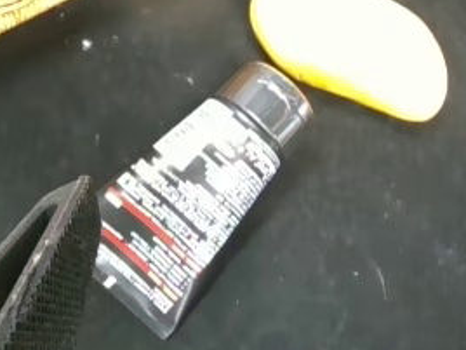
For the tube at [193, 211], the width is 53 mm.
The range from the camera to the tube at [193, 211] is 260 mm.
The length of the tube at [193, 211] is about 130 mm.
